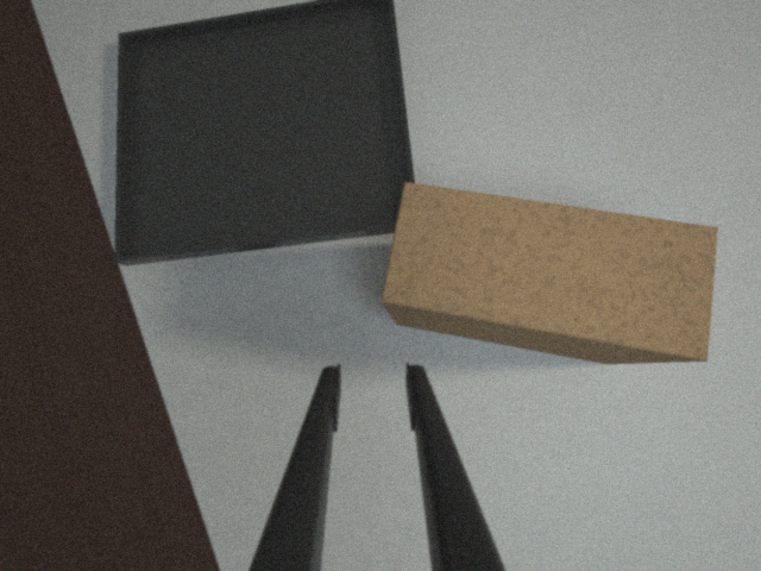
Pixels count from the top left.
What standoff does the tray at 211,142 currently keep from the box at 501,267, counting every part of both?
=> ~1 cm
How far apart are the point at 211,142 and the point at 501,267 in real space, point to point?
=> ~28 cm
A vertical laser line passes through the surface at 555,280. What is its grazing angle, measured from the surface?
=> ~90 degrees
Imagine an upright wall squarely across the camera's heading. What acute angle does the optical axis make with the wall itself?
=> ~12 degrees
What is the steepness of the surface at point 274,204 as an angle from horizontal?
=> ~0 degrees
